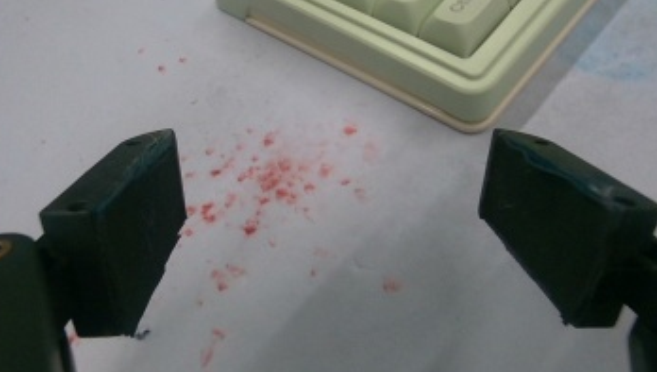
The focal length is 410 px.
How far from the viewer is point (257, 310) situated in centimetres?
12.9

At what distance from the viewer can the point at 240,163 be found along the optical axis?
0.16 metres

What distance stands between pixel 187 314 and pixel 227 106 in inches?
3.40

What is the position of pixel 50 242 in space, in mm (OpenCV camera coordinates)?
(-48, 10, 68)

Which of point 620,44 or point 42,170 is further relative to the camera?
point 42,170

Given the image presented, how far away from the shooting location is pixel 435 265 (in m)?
0.12

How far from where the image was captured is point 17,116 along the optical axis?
21.7 cm

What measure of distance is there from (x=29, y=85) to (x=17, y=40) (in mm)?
56

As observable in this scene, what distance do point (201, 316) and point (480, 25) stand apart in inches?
4.95

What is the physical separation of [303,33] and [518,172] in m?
0.11

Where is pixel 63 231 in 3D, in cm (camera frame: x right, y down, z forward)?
(-4.5, 0.8, 6.7)

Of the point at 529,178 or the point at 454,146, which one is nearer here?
the point at 529,178

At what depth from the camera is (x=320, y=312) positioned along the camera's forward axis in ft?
0.41

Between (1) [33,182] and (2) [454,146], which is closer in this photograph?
(2) [454,146]

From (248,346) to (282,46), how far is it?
0.410ft

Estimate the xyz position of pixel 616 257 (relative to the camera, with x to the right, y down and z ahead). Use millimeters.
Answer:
(49, 12, 72)

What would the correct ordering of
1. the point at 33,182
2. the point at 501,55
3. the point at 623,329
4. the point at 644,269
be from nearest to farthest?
1. the point at 644,269
2. the point at 623,329
3. the point at 501,55
4. the point at 33,182

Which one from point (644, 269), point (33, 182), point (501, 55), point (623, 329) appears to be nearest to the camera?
point (644, 269)

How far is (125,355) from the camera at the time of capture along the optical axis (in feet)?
0.44

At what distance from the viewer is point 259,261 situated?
0.449ft

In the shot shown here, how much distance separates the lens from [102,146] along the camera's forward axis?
186mm

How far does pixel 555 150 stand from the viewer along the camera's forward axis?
0.09 metres

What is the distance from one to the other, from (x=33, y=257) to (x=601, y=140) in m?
0.14
